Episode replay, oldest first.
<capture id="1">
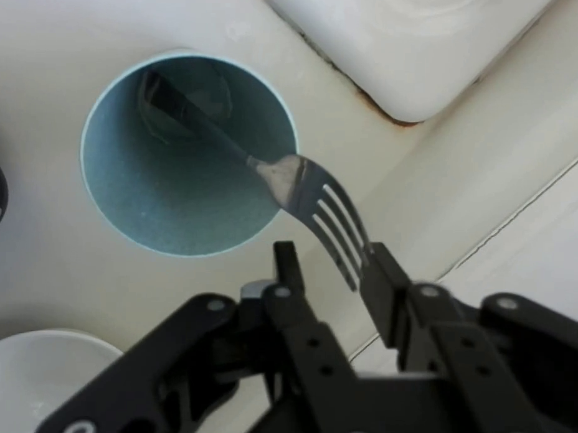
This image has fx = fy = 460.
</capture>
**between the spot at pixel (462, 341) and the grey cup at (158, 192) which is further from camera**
the grey cup at (158, 192)

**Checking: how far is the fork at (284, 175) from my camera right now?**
around 19.5 centimetres

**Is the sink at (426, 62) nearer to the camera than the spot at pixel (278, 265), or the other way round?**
the spot at pixel (278, 265)

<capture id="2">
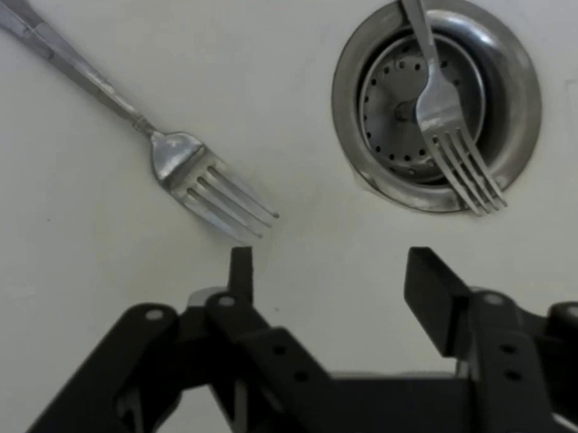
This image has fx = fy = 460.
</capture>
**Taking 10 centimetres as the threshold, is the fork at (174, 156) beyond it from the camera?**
yes

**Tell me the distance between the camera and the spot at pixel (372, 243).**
around 23.4 centimetres

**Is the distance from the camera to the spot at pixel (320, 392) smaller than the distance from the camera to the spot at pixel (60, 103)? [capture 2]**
yes

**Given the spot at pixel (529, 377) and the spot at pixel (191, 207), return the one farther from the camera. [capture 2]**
the spot at pixel (191, 207)

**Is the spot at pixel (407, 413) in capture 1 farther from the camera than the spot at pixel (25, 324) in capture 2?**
no

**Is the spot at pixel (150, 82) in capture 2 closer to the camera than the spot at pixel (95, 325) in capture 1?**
yes

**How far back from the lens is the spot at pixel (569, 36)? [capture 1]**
around 30.4 centimetres

